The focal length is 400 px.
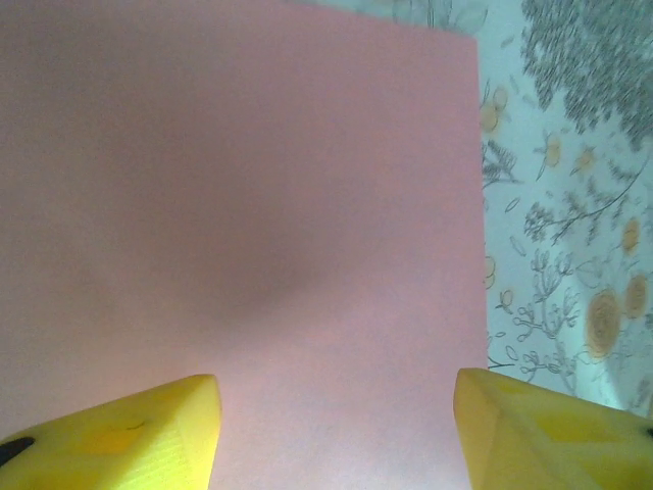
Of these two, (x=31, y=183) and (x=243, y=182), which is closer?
(x=31, y=183)

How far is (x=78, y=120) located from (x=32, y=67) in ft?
0.041

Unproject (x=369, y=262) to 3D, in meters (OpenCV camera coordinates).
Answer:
(0.013, 0.006, 0.132)

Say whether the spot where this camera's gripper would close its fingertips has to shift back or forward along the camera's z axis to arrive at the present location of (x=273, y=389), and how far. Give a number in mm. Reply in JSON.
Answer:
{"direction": "forward", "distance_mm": 23}

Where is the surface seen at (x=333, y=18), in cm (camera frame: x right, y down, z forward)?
(0.1, -6.8, 11.9)

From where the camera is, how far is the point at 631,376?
241 millimetres

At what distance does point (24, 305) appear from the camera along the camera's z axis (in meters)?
0.085

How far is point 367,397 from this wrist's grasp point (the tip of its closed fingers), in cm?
4.6

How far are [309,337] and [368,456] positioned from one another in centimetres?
5.2

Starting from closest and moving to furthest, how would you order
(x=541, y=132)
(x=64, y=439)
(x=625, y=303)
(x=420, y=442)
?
(x=64, y=439), (x=420, y=442), (x=541, y=132), (x=625, y=303)

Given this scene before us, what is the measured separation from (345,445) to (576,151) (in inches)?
6.81

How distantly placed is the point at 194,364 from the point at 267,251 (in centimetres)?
3.6

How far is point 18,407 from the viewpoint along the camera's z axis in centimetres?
8.5

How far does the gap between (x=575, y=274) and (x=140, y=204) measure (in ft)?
0.661

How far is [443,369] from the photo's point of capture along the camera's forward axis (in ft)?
0.503

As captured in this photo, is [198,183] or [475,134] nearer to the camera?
[198,183]

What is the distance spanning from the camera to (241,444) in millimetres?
112

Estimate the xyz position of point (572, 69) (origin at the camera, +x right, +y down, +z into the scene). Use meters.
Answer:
(0.115, -0.083, 0.187)

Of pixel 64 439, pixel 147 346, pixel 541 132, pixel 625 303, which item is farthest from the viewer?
pixel 625 303

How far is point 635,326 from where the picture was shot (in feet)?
0.786

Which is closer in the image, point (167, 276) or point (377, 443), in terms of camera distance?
point (167, 276)

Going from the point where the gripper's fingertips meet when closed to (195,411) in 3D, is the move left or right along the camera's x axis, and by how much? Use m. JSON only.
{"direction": "left", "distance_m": 0.029}

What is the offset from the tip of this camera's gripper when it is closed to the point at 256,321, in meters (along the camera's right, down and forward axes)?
(-0.023, -0.013, 0.019)

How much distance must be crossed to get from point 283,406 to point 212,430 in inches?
1.29

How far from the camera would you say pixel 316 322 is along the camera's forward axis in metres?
0.123

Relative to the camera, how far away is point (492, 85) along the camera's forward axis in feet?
0.518

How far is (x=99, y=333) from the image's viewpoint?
3.63 inches
